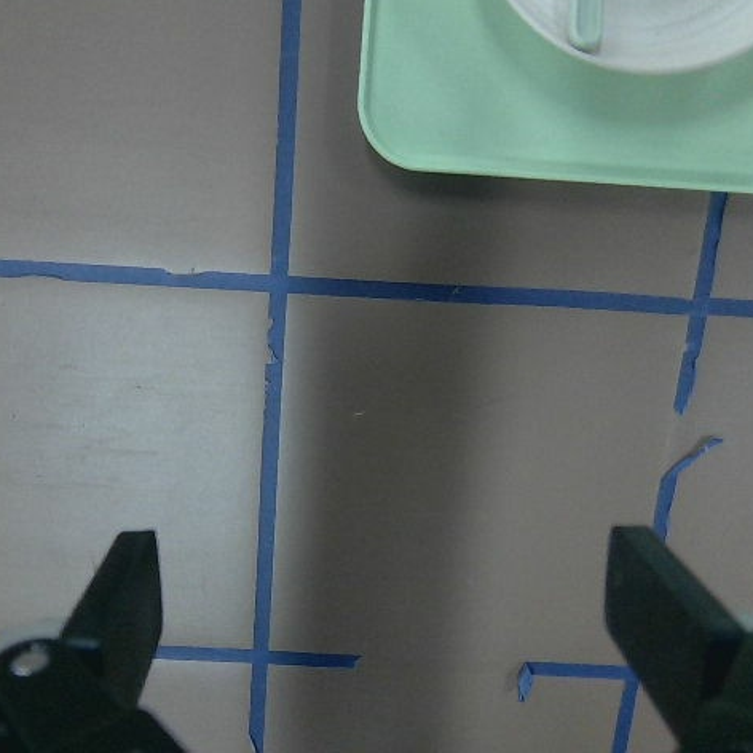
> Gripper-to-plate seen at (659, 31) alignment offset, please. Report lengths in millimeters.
Right by 155mm, up by 163mm.
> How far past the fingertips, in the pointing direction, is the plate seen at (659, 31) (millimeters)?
270mm.
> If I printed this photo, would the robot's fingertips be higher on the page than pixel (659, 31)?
No.
